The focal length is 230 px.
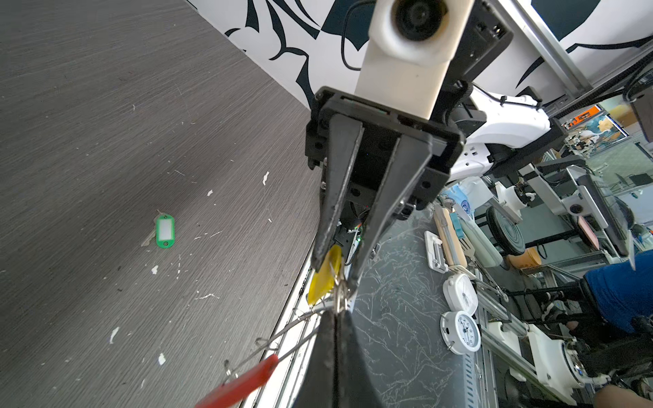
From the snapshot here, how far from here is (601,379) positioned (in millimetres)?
616

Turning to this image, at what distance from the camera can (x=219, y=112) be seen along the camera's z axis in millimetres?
495

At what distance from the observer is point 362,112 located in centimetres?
14.0

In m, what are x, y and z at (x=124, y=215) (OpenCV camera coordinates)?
(-0.302, 0.028, 0.325)

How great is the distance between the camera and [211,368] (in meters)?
0.30

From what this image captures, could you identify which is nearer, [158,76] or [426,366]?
[158,76]

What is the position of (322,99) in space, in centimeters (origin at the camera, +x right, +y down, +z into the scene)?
(-0.8, -6.0, 15.2)

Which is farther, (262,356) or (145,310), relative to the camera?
(262,356)

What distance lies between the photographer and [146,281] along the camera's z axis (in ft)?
1.01

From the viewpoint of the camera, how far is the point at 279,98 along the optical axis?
24.46 inches

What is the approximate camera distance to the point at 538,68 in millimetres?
496

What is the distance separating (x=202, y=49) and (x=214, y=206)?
392 mm

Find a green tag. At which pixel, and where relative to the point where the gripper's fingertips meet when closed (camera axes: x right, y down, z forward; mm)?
(164,232), offset (-255, 1, 246)

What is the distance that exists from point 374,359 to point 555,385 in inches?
23.66

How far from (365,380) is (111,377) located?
0.36m

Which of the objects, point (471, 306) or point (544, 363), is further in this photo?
point (544, 363)

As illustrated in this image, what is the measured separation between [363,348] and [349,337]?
0.42 m

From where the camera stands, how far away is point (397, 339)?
477 mm
